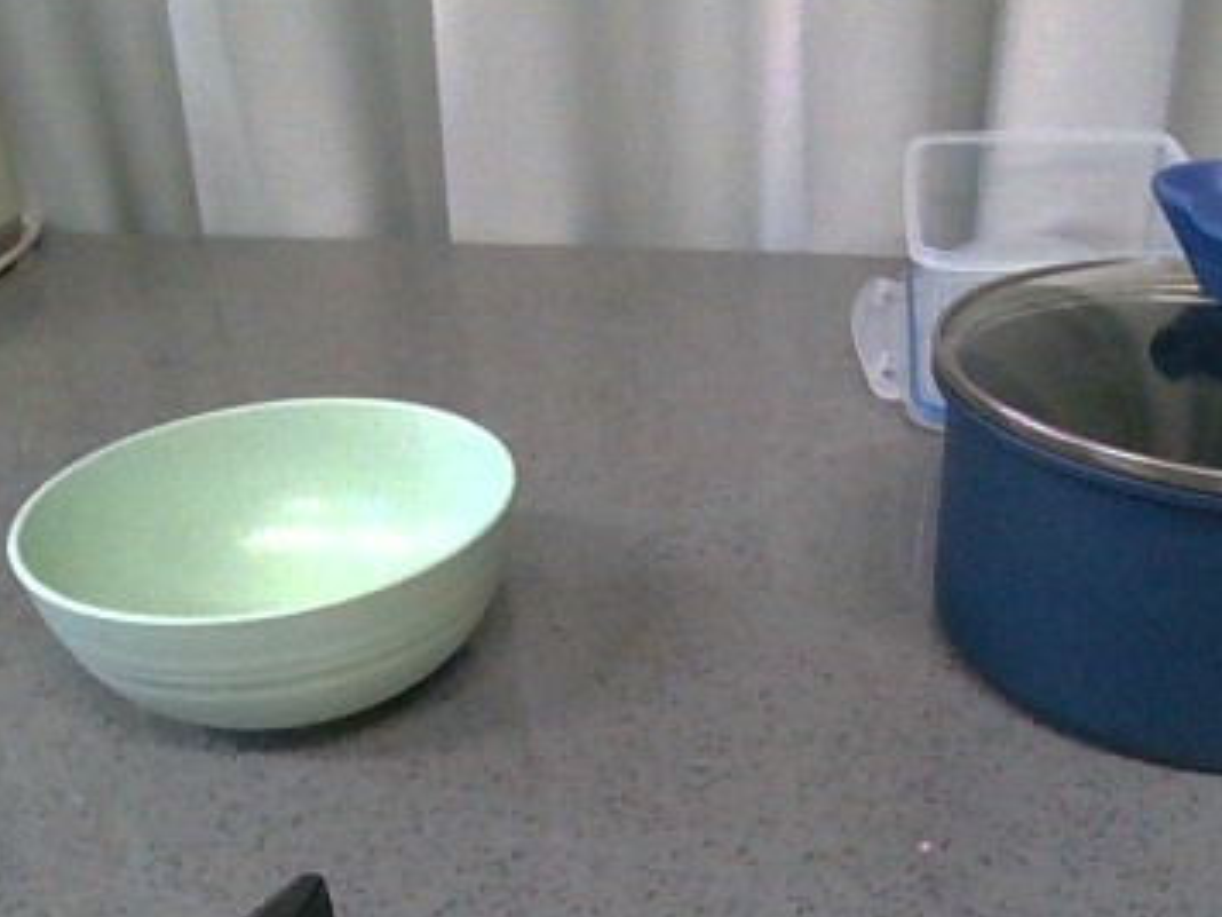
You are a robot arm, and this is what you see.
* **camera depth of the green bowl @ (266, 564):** 17.3 inches
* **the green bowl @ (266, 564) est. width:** 5.0 inches
